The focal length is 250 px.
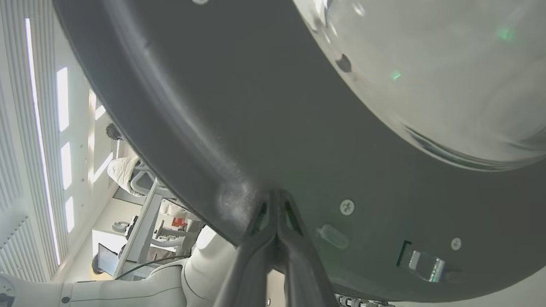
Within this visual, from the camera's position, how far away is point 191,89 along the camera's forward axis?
0.086 m

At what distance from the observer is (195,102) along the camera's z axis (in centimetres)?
8.7

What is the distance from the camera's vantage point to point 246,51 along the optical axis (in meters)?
0.091

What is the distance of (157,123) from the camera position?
3.36 inches

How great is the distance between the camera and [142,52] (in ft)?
0.267

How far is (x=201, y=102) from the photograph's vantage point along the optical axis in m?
0.087

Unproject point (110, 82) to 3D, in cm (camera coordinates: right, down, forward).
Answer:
(-5.2, -2.3, 7.9)

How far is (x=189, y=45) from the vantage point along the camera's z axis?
0.279 ft

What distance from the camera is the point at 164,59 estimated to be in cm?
8.3

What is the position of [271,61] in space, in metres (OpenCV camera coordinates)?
(-0.001, -0.035, 0.096)

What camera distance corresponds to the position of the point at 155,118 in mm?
85

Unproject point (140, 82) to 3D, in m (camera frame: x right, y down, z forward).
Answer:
(-0.044, -0.023, 0.082)
